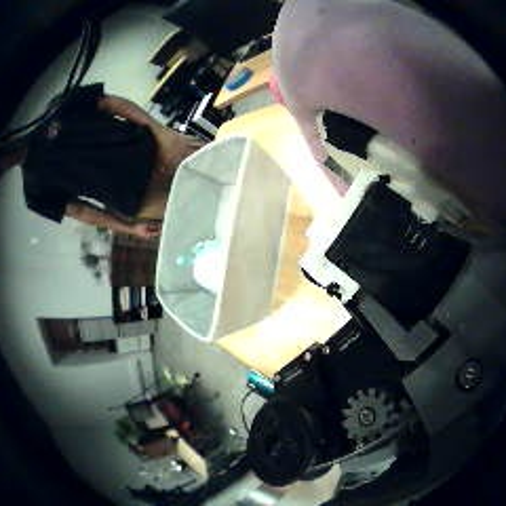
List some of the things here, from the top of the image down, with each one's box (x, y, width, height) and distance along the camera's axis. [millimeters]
- translucent plastic bin: [156, 137, 133, 205]; 436 mm
- white object: [114, 335, 36, 19]; 2242 mm

